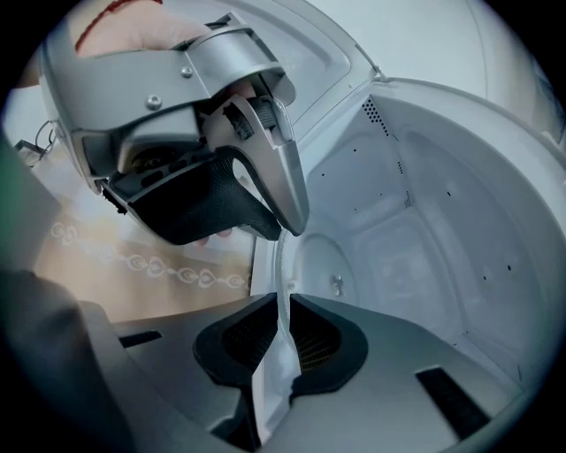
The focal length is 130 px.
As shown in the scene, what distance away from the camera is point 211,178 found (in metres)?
0.100

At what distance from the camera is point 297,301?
2.82 inches

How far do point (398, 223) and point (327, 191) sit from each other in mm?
190

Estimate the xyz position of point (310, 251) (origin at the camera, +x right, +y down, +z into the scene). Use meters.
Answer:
(0.039, 0.036, 0.186)

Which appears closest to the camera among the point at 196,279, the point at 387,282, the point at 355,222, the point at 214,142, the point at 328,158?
the point at 214,142

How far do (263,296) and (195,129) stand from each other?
100 millimetres

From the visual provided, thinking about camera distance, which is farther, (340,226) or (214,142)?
(340,226)

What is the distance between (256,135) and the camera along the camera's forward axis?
7.7cm

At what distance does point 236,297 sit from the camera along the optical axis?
0.398 feet

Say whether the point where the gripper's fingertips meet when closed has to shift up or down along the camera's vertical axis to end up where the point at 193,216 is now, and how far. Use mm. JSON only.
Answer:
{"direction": "up", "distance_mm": 61}

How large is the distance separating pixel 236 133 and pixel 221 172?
39 mm

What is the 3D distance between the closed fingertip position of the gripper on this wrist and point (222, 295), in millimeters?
54

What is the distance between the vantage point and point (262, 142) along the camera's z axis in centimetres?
7.9

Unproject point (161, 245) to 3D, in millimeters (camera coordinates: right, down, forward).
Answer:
(-114, 18, 98)

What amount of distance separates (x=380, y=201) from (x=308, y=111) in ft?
0.755

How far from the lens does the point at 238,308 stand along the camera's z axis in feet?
0.202

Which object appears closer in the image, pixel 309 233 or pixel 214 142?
pixel 214 142

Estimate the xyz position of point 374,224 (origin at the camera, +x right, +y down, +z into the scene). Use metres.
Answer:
(0.223, -0.006, 0.290)

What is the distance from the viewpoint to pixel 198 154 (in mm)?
95

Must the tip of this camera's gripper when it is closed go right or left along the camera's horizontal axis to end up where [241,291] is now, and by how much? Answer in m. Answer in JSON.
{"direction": "left", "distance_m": 0.036}

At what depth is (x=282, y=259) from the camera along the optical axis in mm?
135

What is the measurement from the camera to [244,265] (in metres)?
0.144

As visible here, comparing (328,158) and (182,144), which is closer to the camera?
(182,144)

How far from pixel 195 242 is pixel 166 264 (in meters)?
0.035

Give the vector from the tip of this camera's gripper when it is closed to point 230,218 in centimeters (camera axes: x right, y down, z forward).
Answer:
(-3.8, -6.0, 0.2)

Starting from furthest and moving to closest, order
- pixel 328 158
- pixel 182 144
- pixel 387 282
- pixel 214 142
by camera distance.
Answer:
pixel 387 282
pixel 328 158
pixel 214 142
pixel 182 144

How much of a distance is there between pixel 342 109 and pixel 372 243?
286 mm
